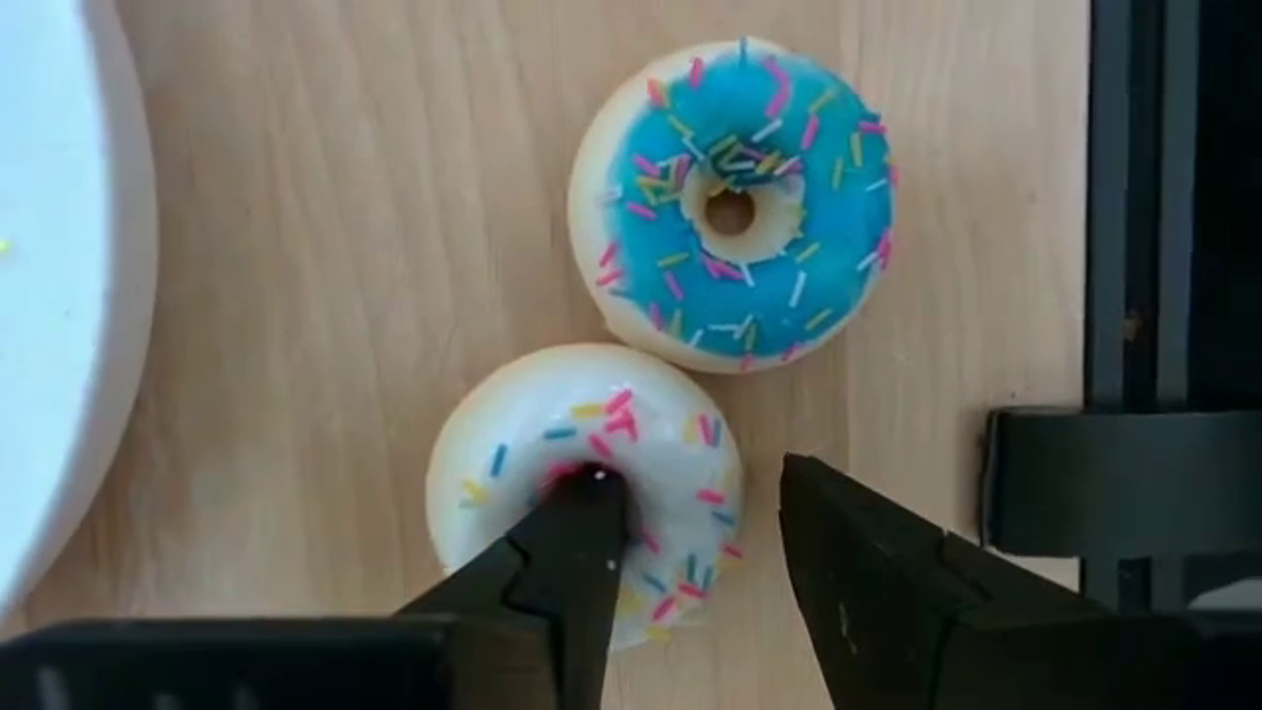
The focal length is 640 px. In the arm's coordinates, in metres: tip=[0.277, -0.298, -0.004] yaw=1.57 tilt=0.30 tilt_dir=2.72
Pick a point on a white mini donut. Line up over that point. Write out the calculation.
White mini donut: pixel (681, 474)
Where the gripper would land: (695, 472)
Gap right in the picture ≈ -0.005 m
Gap up in the picture ≈ 0.003 m
Picture right, in the arm's axes = (cos(yaw), sin(yaw)) = (cos(1.57), sin(1.57)) = (0.001, 1.000)
Picture up, in the arm's axes = (-sin(yaw), cos(yaw)) = (-1.000, 0.001)
Move = gap right · picture right + gap up · picture up = -0.005 · (0.001, 1.000) + 0.003 · (-1.000, 0.001) = (-0.003, -0.005) m
Target = tip + move = (0.277, -0.298) + (-0.003, -0.005) = (0.274, -0.303) m
Length of the move = √((-0.003)² + (-0.005)²) = 0.006 m
Lined up already (within 0.02 m)? 0.006 < 0.02, so yes
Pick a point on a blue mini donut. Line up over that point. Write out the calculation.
Blue mini donut: pixel (730, 198)
Where the gripper would land: (695, 472)
Gap right in the picture ≈ 0.004 m
Gap up in the picture ≈ 0.045 m
Picture right, in the arm's axes = (cos(yaw), sin(yaw)) = (cos(1.57), sin(1.57)) = (0.001, 1.000)
Picture up, in the arm's axes = (-sin(yaw), cos(yaw)) = (-1.000, 0.001)
Move = gap right · picture right + gap up · picture up = 0.004 · (0.001, 1.000) + 0.045 · (-1.000, 0.001) = (-0.045, 0.004) m
Target = tip + move = (0.277, -0.298) + (-0.045, 0.004) = (0.232, -0.294) m
Length of the move = √((-0.045)² + 0.004²) = 0.045 m
Lined up already (within 0.02 m)? 0.045 ≥ 0.02, so no
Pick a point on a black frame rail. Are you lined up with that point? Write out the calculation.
Black frame rail: pixel (1164, 237)
Where the gripper would land: (695, 472)
Gap right in the picture ≈ 0.086 m
Gap up in the picture ≈ 0.041 m
Picture right, in the arm's axes = (cos(yaw), sin(yaw)) = (cos(1.57), sin(1.57)) = (0.001, 1.000)
Picture up, in the arm's axes = (-sin(yaw), cos(yaw)) = (-1.000, 0.001)
Move = gap right · picture right + gap up · picture up = 0.086 · (0.001, 1.000) + 0.041 · (-1.000, 0.001) = (-0.041, 0.086) m
Target = tip + move = (0.277, -0.298) + (-0.041, 0.086) = (0.236, -0.212) m
Length of the move = √((-0.041)² + 0.086²) = 0.095 m
Lined up (within 0.02 m)? 0.095 ≥ 0.02, so no
